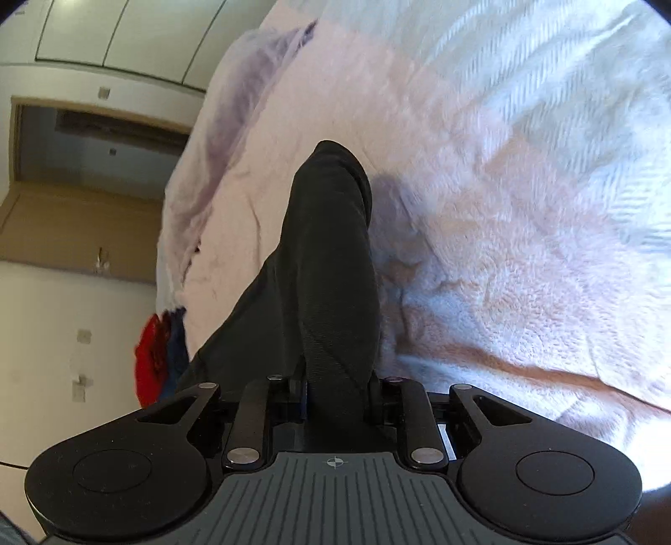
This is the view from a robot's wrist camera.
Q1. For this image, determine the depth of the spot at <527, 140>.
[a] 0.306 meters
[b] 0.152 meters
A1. b

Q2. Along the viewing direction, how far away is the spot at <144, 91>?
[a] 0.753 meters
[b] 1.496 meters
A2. b

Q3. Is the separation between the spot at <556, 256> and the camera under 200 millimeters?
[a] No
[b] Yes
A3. b

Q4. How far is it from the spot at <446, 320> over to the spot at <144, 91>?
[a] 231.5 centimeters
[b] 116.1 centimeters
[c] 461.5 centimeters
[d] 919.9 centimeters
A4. a

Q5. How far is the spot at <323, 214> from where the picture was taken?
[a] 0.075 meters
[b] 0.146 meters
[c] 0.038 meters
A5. b

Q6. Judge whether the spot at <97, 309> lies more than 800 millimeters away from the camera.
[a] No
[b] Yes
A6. b

